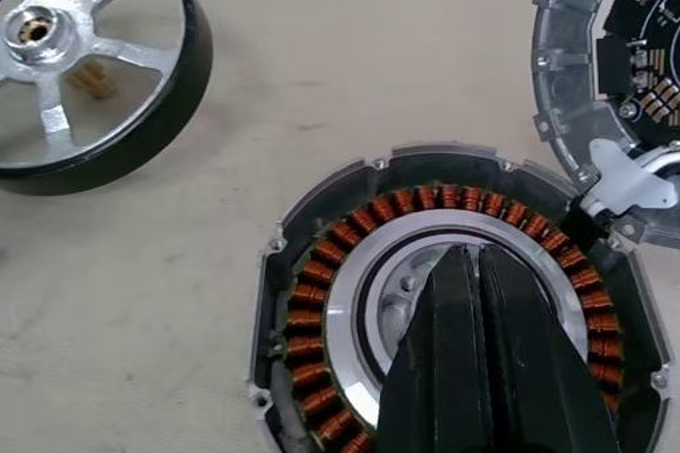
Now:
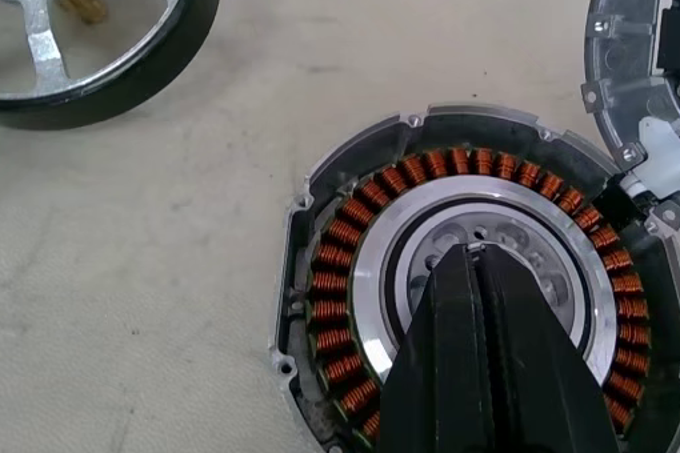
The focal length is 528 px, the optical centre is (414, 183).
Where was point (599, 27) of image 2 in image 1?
[542, 61]
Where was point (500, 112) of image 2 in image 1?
[462, 148]
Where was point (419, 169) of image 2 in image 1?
[387, 208]
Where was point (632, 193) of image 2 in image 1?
[593, 213]
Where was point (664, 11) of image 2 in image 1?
[598, 41]
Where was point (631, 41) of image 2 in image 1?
[572, 72]
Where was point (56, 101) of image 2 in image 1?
[63, 167]
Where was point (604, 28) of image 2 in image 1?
[547, 62]
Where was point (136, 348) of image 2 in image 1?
[130, 391]
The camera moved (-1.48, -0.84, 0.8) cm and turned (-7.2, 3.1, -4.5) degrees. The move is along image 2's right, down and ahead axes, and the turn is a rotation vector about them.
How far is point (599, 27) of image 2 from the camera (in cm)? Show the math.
In image 1: (542, 61)
Lens distortion: small
Without the rotation = (542, 61) rotated by (7.2, -3.1, 4.5) degrees = (528, 0)
Disparity in x = 528 - 599 = -71 px
Pixels from centre = 528 - 414 = 114 px
Depth = (focal length * move right - pixels from centre * move ahead) / disparity = (528 * (-1.48) - 114 * 0.8) / (-71) = (-781.44 - 91.2) / (-71) = -872.64 / (-71) = 12.3 cm
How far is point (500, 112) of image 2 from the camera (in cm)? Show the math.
In image 1: (462, 148)
Lens distortion: small
Without the rotation = (462, 148) rotated by (7.2, -3.1, 4.5) degrees = (439, 84)
Disparity in x = 439 - 500 = -61 px
Pixels from centre = 439 - 414 = 25 px
Depth = (focal length * move right - pixels from centre * move ahead) / disparity = (528 * (-1.48) - 25 * 0.8) / (-61) = (-781.44 - 20) / (-61) = -801.44 / (-61) = 13.1 cm
